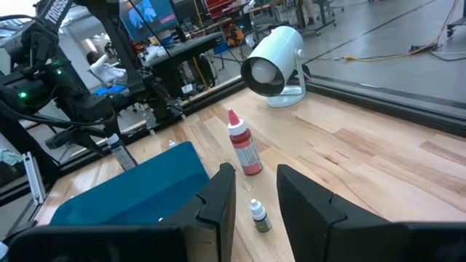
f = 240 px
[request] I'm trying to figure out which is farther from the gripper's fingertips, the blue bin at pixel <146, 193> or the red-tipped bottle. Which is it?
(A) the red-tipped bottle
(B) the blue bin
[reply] (B)
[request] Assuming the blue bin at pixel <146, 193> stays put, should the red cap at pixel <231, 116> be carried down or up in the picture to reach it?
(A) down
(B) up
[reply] (A)
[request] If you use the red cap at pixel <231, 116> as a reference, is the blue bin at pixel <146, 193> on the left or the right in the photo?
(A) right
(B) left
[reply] (B)
